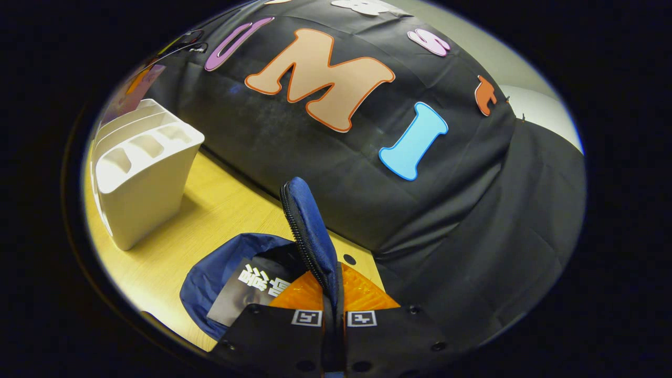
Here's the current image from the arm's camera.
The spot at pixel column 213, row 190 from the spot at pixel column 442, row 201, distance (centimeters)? About 81.4 centimetres
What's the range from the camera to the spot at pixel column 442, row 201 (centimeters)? About 58.3 centimetres
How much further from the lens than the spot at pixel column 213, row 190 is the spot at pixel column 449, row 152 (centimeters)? About 11.4 centimetres
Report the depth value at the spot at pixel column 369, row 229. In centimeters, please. About 63.6 centimetres
